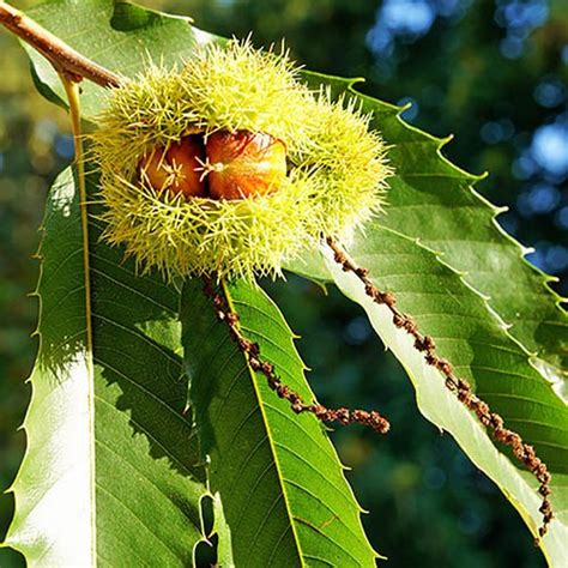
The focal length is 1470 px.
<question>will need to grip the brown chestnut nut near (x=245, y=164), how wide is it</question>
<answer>0.9 inches</answer>
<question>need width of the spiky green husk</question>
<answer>3.2 inches</answer>
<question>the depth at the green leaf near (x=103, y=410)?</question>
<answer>18.0 inches</answer>
